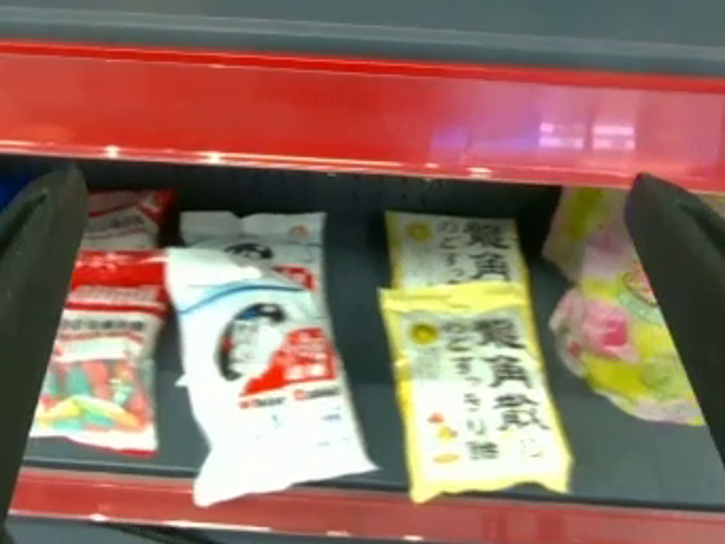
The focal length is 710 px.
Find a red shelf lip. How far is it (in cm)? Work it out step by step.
Position in the image: (62, 98)
Edge pixels: (307, 169), (313, 58)
Apparent size = √((313 − 307)² + (169 − 58)²) = 111 px
True size ≈ 3.8 cm
Distance = focal length × true size ÷ apparent size = 710 × 3.8 ÷ 111 = 24.3 cm
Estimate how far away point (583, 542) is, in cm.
56.0
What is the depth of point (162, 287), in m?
0.622
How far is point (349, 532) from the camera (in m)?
0.552
